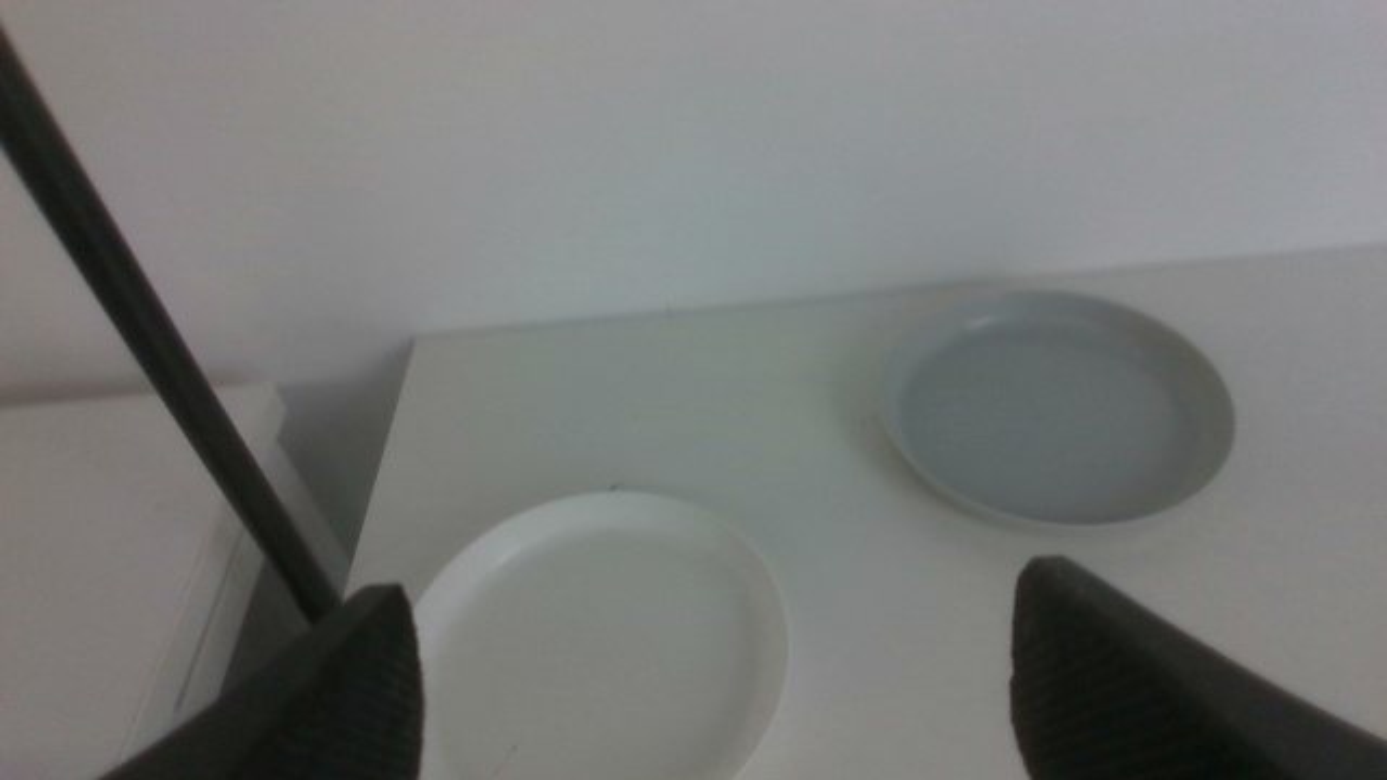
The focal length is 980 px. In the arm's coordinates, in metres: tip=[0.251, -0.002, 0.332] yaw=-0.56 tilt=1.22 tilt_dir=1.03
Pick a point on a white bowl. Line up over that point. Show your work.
White bowl: pixel (597, 638)
Spot straight below the gripper: below the picture
Error right in the picture ≈ -0.080 m
Error up in the picture ≈ 0.210 m
Picture right, in the arm's axes = (cos(yaw), sin(yaw)) = (cos(-0.56), sin(-0.56)) = (0.847, -0.531)
Picture up, in the arm's axes = (-sin(yaw), cos(yaw)) = (0.531, 0.847)
Move = error right × picture right + error up × picture up = -0.080 × (0.847, -0.531) + 0.210 × (0.531, 0.847) = (0.044, 0.220) m
Target = tip + move = (0.251, -0.002) + (0.044, 0.220) = (0.295, 0.218) m
Distance to move = √(0.044² + 0.220²) = 0.224 m
Lined up before moving (within 0.02 m)? 0.224 ≥ 0.02, so no
